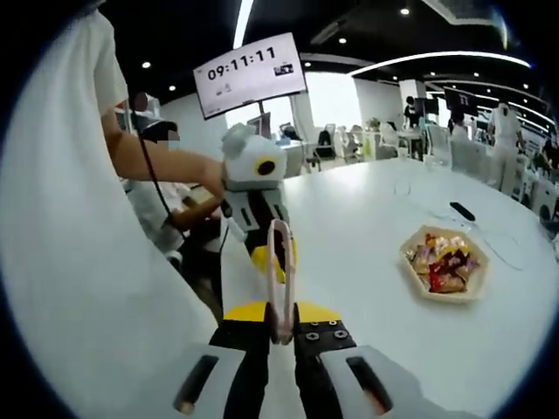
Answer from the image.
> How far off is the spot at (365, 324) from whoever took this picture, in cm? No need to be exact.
It's about 21 cm away.
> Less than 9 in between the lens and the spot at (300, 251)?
No
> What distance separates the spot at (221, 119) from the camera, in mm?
I'd estimate 3749 mm.
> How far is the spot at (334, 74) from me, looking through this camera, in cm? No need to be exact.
392 cm from the camera.
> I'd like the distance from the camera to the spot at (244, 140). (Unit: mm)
The depth is 204 mm.
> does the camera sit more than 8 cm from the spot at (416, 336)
Yes
